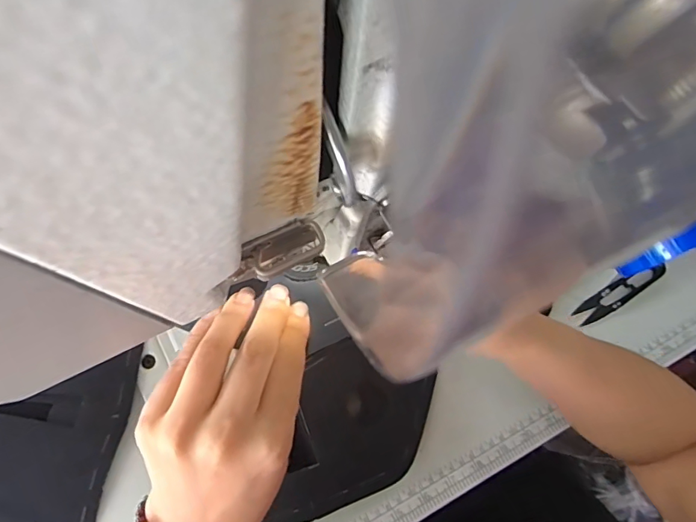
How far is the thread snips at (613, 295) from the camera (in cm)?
44.9
